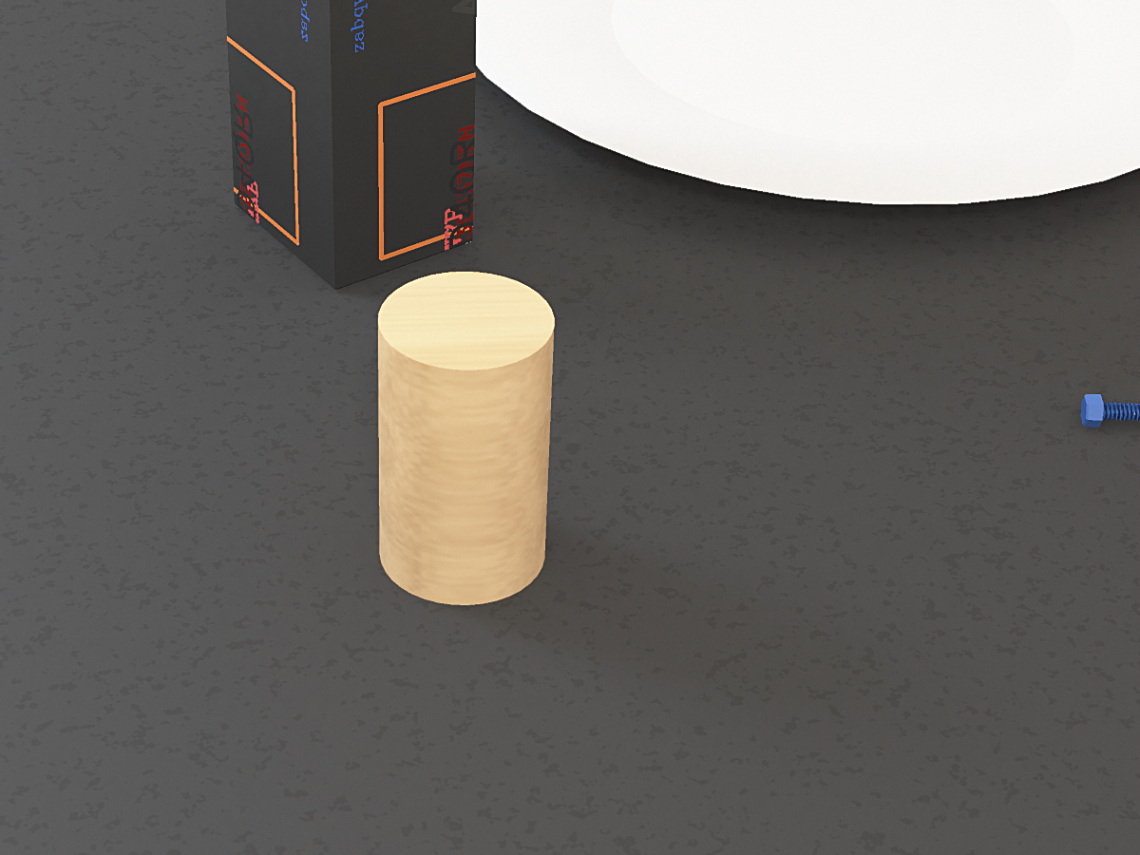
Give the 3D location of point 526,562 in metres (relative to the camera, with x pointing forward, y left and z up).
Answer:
(0.525, 0.009, -0.027)

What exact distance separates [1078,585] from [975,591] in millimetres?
22

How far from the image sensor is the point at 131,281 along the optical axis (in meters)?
0.612

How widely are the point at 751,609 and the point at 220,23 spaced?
0.274 metres

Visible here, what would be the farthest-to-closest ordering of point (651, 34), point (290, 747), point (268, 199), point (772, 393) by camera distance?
point (651, 34)
point (268, 199)
point (772, 393)
point (290, 747)

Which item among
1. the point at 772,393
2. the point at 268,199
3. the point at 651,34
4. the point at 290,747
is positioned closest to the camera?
the point at 290,747

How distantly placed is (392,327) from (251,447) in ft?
0.246

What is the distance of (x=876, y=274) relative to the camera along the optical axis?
627 millimetres

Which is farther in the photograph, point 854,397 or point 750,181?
point 750,181

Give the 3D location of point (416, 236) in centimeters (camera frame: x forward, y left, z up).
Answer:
(61.8, 3.6, 4.5)

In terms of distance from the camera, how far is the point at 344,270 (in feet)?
2.001

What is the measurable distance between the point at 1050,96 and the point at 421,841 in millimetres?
314

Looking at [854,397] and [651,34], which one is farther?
[651,34]

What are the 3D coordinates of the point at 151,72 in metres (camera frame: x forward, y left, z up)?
(0.693, 0.110, 0.093)

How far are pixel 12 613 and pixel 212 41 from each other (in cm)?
23.8

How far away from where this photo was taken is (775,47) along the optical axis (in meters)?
0.708

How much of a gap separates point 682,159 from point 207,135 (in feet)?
0.402

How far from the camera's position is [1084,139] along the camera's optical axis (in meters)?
0.659

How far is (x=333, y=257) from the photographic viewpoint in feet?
1.989

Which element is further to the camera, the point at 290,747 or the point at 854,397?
the point at 854,397

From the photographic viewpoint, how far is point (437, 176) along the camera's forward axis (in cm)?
61.3

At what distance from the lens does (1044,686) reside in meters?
0.510

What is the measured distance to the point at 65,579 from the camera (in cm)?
52.5
